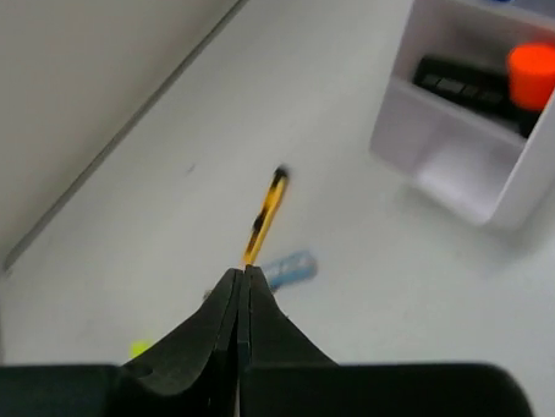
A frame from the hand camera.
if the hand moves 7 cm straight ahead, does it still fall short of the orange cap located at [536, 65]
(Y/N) Y
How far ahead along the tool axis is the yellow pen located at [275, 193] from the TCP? About 224 mm
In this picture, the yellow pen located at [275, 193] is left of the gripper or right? Right
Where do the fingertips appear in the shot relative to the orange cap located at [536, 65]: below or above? Below
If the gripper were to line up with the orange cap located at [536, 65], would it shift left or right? Right
